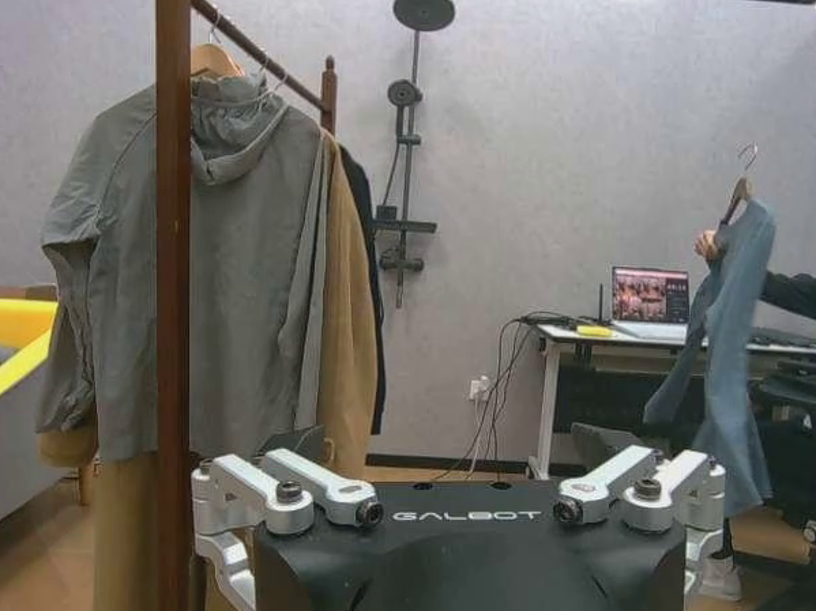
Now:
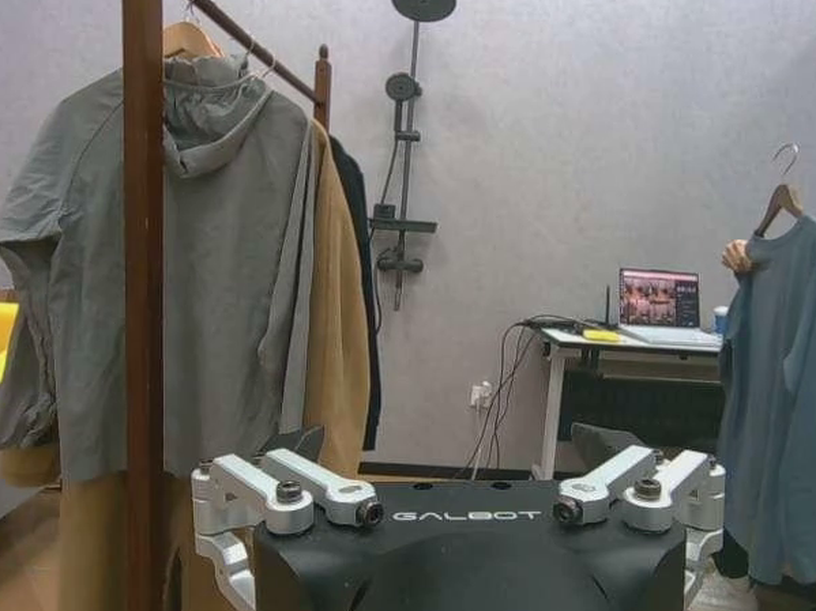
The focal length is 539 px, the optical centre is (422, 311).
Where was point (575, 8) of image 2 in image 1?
[570, 17]
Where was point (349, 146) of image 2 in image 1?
[355, 152]
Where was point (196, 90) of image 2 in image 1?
[221, 106]
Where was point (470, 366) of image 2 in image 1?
[469, 361]
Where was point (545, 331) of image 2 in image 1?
[540, 327]
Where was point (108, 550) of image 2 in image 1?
[139, 523]
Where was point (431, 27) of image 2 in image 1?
[431, 36]
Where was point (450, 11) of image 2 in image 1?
[449, 21]
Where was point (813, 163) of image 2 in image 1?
[800, 166]
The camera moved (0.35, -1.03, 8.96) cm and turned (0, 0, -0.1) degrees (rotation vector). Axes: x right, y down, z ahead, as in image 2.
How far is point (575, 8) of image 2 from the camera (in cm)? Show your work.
Match in image 1: (570, 17)
Lens distortion: small
Corrected for the turn = (570, 17) rotated by (0, 0, 0.1) degrees = (571, 17)
Parallax in y = 17 - 8 = 9 px, too small to triangulate
Depth ≈ 220.5 cm
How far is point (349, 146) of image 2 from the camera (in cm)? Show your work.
Match in image 1: (355, 152)
Lens distortion: small
Corrected for the turn = (355, 152) rotated by (0, 0, 0.1) degrees = (355, 152)
Parallax in x = 355 - 349 = 6 px, too small to triangulate
Depth ≈ 223.1 cm
